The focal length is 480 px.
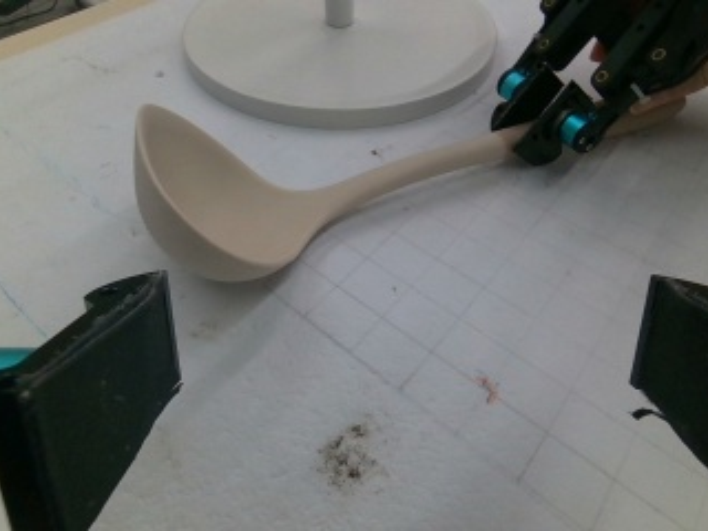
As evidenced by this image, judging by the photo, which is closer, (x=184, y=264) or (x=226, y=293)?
(x=184, y=264)

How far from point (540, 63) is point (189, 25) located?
226 mm

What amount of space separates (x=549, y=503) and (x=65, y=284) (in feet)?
0.651

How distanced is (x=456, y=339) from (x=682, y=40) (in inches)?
6.19

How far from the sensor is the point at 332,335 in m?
0.185

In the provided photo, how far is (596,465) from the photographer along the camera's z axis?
15.6 centimetres

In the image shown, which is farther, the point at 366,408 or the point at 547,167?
the point at 547,167

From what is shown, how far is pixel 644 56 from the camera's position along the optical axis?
207 mm

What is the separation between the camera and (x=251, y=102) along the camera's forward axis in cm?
27.0

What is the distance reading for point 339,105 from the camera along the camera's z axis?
0.865 ft

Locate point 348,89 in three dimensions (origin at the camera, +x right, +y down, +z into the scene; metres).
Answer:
(-0.003, -0.100, 0.274)

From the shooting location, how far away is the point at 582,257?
0.211 meters

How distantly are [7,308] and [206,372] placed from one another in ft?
0.291

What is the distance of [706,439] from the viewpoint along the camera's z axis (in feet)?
0.252

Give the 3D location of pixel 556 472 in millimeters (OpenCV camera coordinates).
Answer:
(65, 67, 154)

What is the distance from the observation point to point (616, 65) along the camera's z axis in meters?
0.209

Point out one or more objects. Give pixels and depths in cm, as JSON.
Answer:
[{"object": "ladle", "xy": [222, 211], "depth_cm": 19.9}]

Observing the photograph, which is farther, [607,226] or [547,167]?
[547,167]
